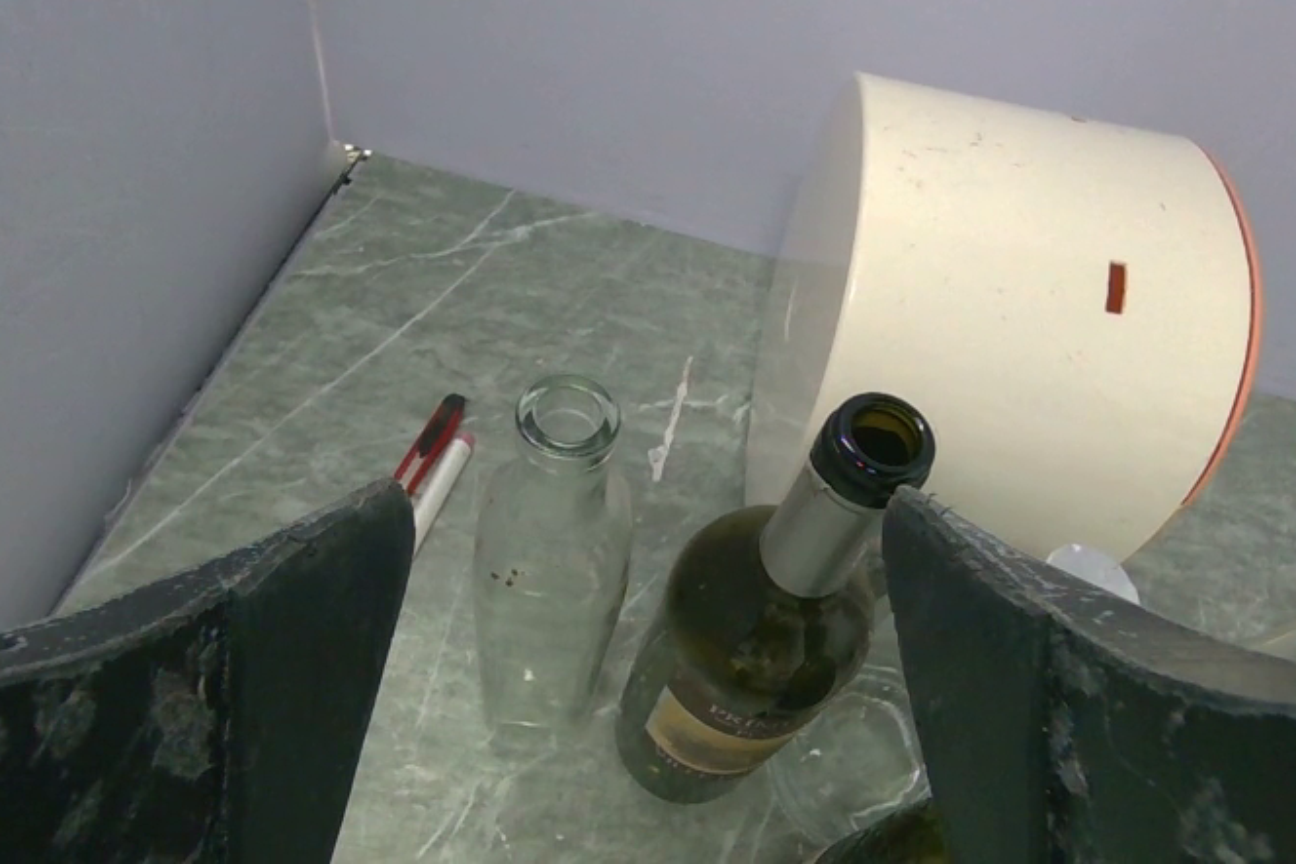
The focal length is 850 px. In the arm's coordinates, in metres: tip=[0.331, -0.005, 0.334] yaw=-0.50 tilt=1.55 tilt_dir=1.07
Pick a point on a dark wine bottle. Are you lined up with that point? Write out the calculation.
Dark wine bottle: pixel (758, 638)
Where the gripper would land if lowered straight down: (537, 846)
Gap right in the picture ≈ 0.055 m
Gap up in the picture ≈ 0.028 m
Picture right, in the arm's axes = (cos(yaw), sin(yaw)) = (cos(-0.50), sin(-0.50)) = (0.878, -0.479)
Picture up, in the arm's axes = (-sin(yaw), cos(yaw)) = (0.479, 0.878)
Move = gap right × picture right + gap up × picture up = 0.055 × (0.878, -0.479) + 0.028 × (0.479, 0.878) = (0.062, -0.002) m
New position = tip + move = (0.331, -0.005) + (0.062, -0.002) = (0.393, -0.007) m
Distance to move = √(0.062² + (-0.002)²) = 0.062 m
Lined up (within 0.02 m)? 0.062 ≥ 0.02, so no
